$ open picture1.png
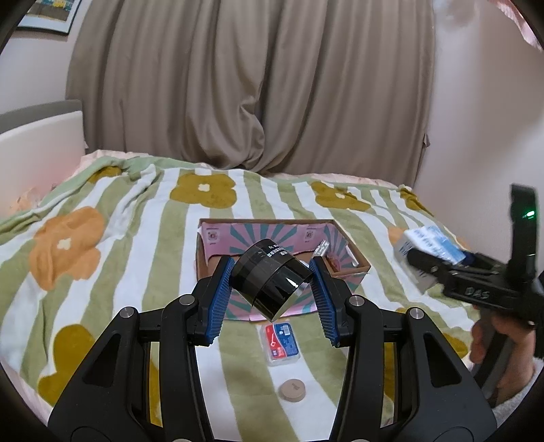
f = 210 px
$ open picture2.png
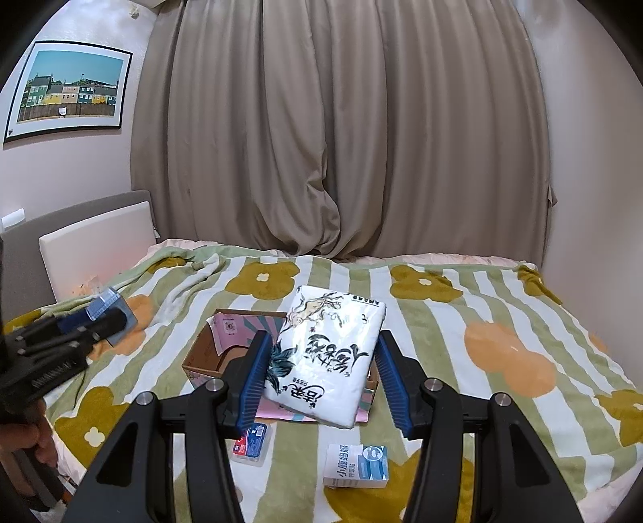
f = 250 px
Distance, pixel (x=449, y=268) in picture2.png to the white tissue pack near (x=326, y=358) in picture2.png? Looks like 91.4cm.
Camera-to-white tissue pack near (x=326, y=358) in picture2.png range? The camera is 10.4cm from the white tissue pack near (x=326, y=358) in picture2.png.
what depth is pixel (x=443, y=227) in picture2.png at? 102.2cm, roughly.
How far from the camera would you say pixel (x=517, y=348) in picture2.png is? I'd estimate 41.4cm.
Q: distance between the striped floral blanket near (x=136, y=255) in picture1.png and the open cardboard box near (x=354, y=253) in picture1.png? About 49.4cm.
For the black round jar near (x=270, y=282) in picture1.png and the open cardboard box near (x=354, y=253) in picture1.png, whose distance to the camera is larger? the open cardboard box
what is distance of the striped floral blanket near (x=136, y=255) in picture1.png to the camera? Looks like 40.9cm.
